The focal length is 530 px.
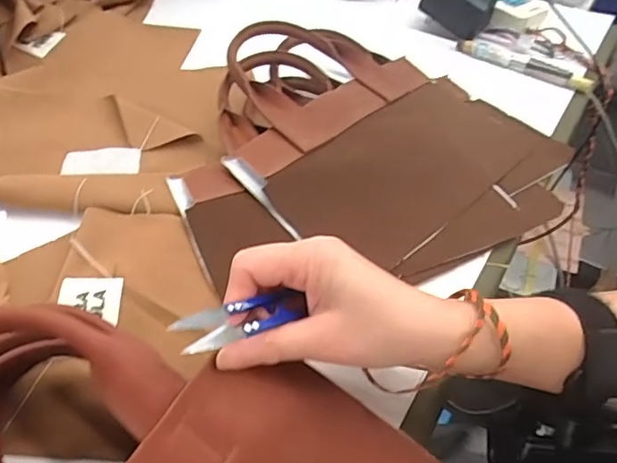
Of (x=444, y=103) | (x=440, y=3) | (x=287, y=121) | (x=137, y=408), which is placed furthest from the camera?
(x=440, y=3)

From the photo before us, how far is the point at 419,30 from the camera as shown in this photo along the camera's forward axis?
2.146ft

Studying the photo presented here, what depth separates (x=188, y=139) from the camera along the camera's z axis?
18.93 inches

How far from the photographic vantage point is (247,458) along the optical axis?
10.40 inches

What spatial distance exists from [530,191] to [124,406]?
37.2cm

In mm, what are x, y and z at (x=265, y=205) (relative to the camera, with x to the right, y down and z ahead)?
(-35, -20, 416)

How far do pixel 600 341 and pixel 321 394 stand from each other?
0.472 feet

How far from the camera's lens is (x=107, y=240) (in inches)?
14.94

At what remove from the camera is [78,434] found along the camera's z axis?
0.295 metres

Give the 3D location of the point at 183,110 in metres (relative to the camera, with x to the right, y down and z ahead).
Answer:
(-0.123, -0.118, 0.507)

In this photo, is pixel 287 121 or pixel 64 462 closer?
pixel 64 462

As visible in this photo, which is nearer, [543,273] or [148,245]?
[148,245]

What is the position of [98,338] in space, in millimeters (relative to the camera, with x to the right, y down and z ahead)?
(-102, 52, 246)

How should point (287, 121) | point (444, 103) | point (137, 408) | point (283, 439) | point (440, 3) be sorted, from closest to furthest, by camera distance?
point (137, 408), point (283, 439), point (287, 121), point (444, 103), point (440, 3)

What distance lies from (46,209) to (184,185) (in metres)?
0.113

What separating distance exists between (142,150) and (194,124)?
5.5 centimetres

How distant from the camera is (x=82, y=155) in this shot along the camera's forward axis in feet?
1.492

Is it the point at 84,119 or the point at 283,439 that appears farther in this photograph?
the point at 84,119

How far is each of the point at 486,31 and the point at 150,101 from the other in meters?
0.388

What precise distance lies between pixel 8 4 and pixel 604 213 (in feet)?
3.460

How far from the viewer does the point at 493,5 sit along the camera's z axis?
2.063 ft

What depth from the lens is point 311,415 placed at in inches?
11.34

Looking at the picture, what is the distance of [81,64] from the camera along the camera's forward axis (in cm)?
54.3
